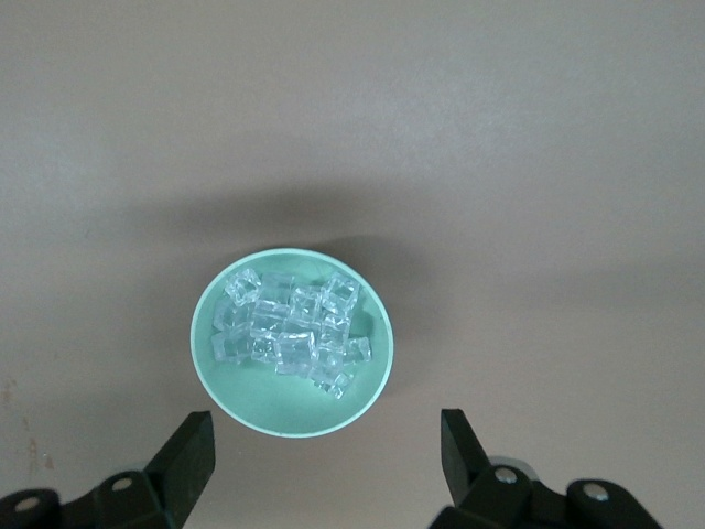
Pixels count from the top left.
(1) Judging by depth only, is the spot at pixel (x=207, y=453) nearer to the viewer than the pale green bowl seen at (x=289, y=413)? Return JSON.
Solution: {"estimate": true}
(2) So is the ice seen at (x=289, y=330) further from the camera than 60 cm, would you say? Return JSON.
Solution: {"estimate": false}
